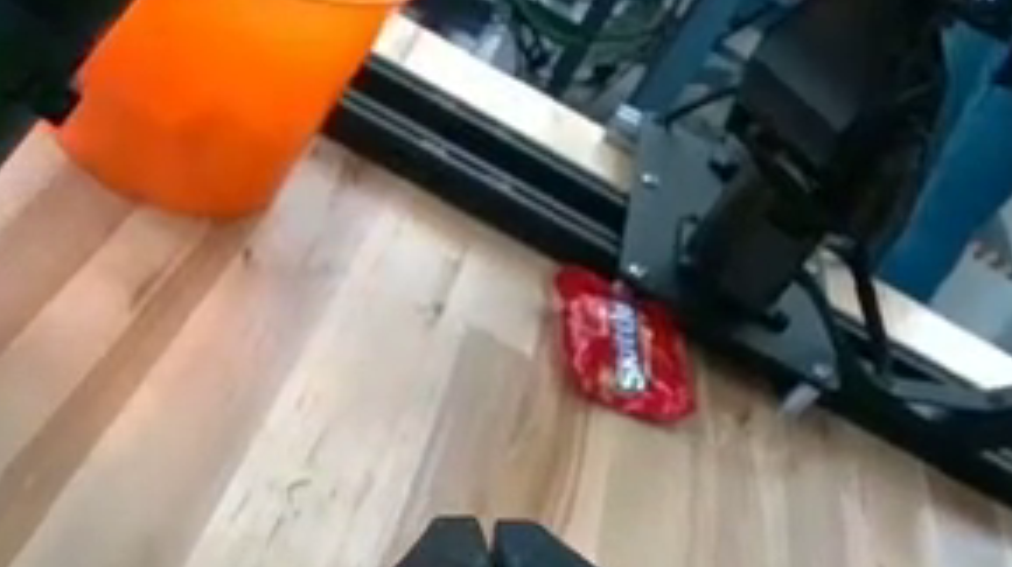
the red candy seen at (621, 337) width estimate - 7.1 cm.
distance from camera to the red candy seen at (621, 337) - 53.3 cm.
